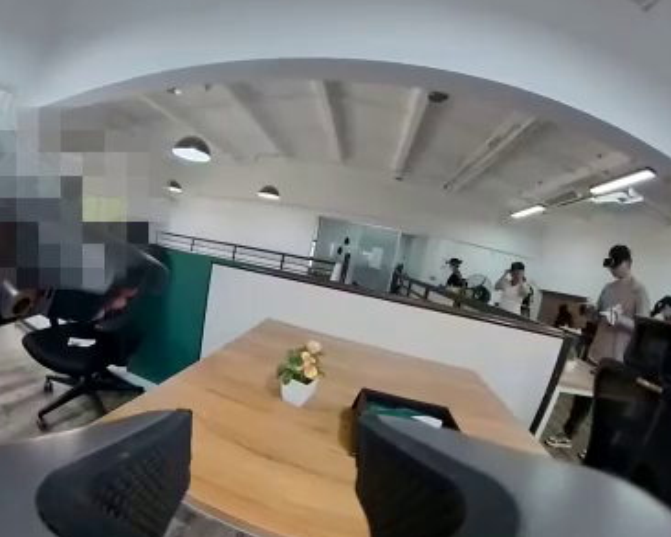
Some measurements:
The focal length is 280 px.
**Question:** In terms of depth, which comes first from the camera: point (327, 59) or point (347, 470)?
**Answer:** Depth-wise, of point (327, 59) and point (347, 470), the nearer is point (347, 470).

**Question:** Identify the one closer to the camera: point (46, 140) or point (330, 257).
**Answer:** Of point (330, 257) and point (46, 140), the one nearer the lens is point (46, 140).

**Question:** Tell me how far into the scene point (387, 193) sits, measured from the camera.
**Answer:** The estimated depth of point (387, 193) from the camera is 6.42 m.

**Question:** does point (341, 292) exceed 0.7 m in distance from the camera
**Answer:** Yes

**Question:** I want to know how far point (373, 143) is from the camera.
**Answer:** The z-distance from the camera to point (373, 143) is 5.56 m.

